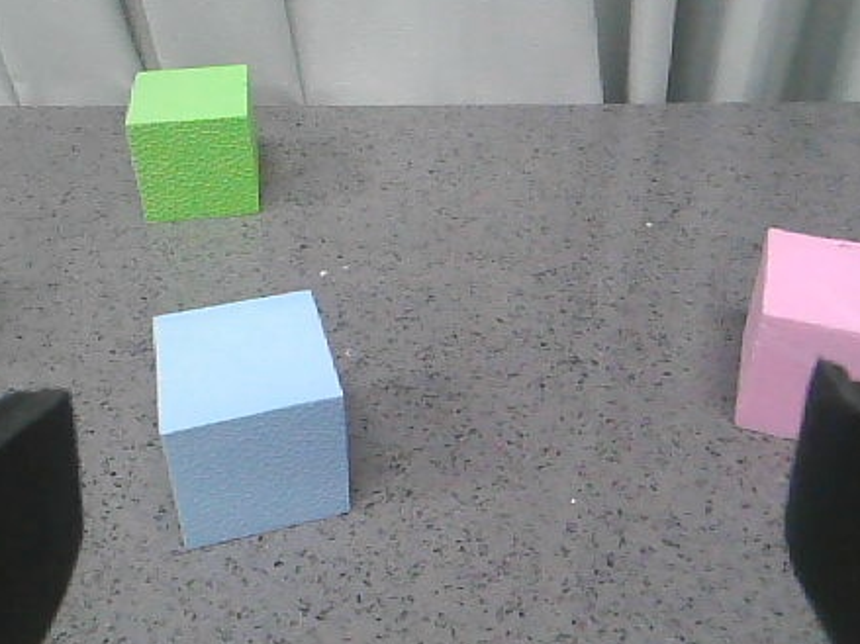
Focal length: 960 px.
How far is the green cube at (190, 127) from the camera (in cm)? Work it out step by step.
True size ~ 8.1 cm
Endpoints: (186, 69), (198, 216)
Size in the image = sqrt((198 - 186)**2 + (216 - 69)**2) = 147 px
Depth = focal length * true size / size in the image = 960 * 8.1 / 147 = 52.9 cm
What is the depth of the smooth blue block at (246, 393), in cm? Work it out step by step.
True size ~ 8.2 cm
Endpoints: (226, 306), (277, 528)
Size in the image = sqrt((277 - 226)**2 + (528 - 306)**2) = 228 px
Depth = focal length * true size / size in the image = 960 * 8.2 / 228 = 34.5 cm
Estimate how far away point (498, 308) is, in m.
0.455
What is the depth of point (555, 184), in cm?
54.5
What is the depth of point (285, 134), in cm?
59.8
